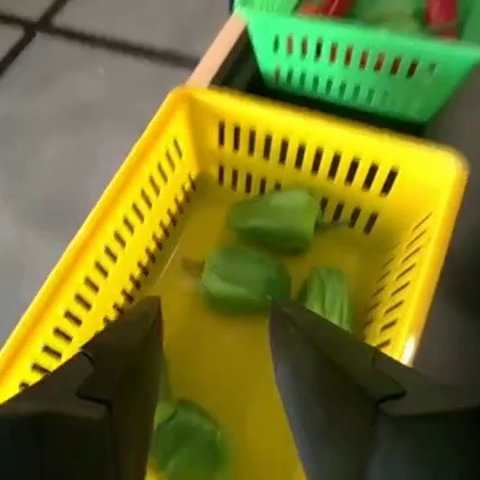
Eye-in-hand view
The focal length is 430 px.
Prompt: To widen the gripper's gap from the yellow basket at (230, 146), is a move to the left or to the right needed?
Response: left

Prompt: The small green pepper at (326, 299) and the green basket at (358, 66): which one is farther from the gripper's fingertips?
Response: green basket

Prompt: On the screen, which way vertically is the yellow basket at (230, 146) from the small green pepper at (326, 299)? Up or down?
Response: up

